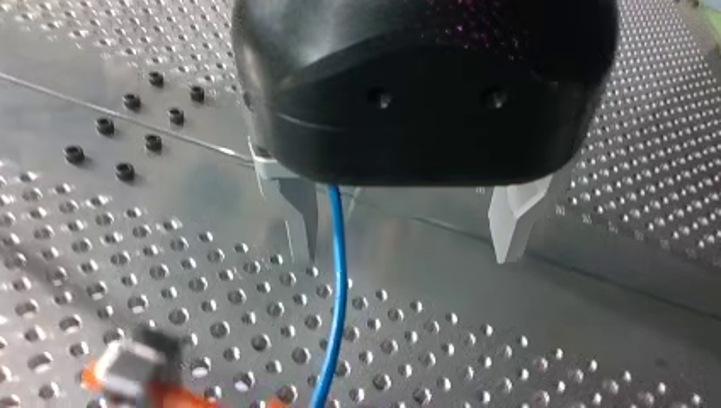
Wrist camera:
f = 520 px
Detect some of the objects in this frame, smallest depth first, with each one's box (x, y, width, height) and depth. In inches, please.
- small black screw: [65, 146, 20, 19], 11.4 in
- small black screw: [116, 163, 18, 19], 11.4 in
- small black screw: [95, 117, 19, 19], 12.3 in
- small black screw: [145, 134, 17, 19], 12.3 in
- small black screw: [122, 94, 19, 16], 13.1 in
- small black screw: [168, 107, 17, 19], 13.3 in
- small black screw: [190, 85, 16, 19], 13.9 in
- small black screw: [148, 71, 17, 16], 14.0 in

